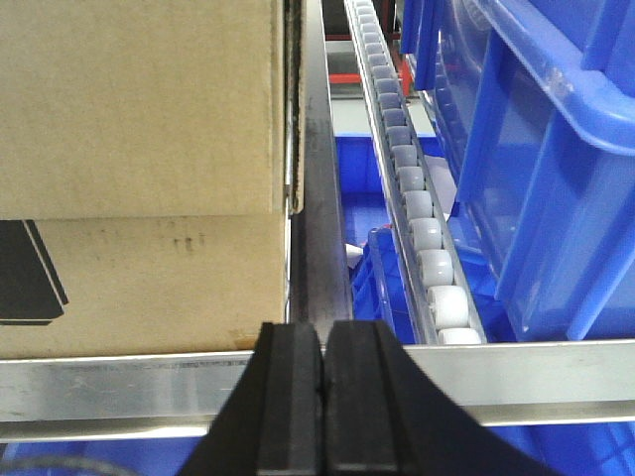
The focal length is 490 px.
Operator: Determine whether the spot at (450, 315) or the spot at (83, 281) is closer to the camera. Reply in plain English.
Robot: Should be the spot at (83, 281).
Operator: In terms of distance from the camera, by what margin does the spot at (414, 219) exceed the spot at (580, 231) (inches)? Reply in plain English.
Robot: That's about 6.7 inches.
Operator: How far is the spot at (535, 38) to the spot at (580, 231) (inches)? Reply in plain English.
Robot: Roughly 3.8 inches in a straight line.
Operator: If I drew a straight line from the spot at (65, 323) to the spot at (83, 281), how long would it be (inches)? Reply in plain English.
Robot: It's about 1.6 inches.
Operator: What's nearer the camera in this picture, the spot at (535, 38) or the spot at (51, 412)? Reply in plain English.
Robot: Closer: the spot at (535, 38)
